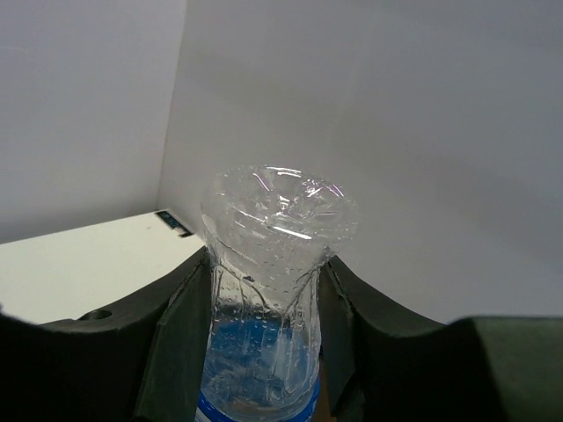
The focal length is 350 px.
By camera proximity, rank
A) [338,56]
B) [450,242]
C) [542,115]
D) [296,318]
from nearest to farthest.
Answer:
1. [296,318]
2. [542,115]
3. [450,242]
4. [338,56]

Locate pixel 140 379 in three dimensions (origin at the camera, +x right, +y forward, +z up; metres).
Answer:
(-0.027, 0.066, -0.031)

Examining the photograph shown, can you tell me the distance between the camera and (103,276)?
57.9 centimetres

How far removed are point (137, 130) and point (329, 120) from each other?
41.5 centimetres

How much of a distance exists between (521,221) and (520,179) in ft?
0.155

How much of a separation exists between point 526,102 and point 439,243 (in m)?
0.188

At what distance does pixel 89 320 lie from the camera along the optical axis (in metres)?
0.071

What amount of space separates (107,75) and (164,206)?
0.314 metres

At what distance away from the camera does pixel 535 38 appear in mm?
359

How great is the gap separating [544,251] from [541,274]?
27 millimetres

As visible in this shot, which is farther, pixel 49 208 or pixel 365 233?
pixel 49 208

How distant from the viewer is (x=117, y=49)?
0.597m

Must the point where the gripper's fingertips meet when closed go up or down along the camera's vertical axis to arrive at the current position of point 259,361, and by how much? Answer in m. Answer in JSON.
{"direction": "down", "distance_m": 0.043}

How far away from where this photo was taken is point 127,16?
58.3 centimetres

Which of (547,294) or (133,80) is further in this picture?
(133,80)

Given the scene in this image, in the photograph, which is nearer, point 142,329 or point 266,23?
point 142,329

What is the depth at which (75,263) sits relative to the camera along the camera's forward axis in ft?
1.926

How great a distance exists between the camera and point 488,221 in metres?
0.410

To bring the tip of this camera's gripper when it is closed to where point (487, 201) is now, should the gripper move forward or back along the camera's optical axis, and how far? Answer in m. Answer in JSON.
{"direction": "forward", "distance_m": 0.258}

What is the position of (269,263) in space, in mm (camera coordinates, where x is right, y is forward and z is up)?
(-5, 133, -18)

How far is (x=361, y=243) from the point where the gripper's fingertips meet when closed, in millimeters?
394

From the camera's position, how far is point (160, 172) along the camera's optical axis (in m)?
0.805

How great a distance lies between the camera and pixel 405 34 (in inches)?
17.06

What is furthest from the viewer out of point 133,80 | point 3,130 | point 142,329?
point 133,80

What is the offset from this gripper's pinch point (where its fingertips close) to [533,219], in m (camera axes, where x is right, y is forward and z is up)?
(0.289, 0.233, 0.013)

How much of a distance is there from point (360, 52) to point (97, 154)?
20.38 inches

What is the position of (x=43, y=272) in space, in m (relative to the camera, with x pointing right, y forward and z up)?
(-0.383, 0.548, -0.091)
